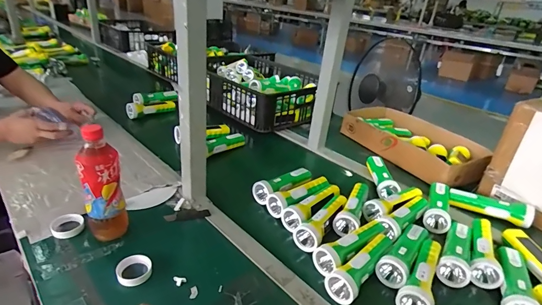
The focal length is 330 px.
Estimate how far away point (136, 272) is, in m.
0.535
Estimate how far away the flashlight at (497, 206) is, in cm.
76.3
